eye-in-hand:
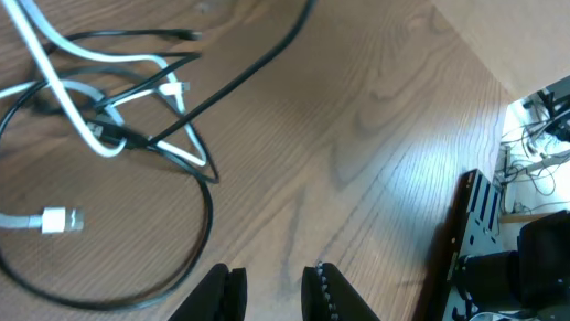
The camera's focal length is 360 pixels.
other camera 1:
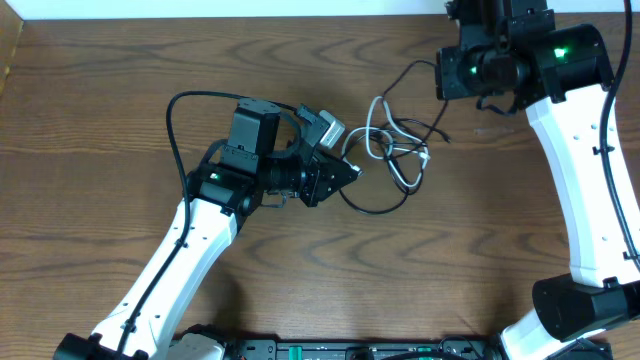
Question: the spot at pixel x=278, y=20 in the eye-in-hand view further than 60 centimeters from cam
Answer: no

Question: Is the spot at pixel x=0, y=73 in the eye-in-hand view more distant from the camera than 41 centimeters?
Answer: no

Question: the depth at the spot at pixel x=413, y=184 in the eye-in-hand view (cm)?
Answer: 49.9 centimeters

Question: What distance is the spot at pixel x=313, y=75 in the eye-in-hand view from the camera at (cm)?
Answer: 47.2 centimeters

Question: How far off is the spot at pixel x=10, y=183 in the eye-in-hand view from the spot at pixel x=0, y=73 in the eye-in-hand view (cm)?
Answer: 9.1 centimeters

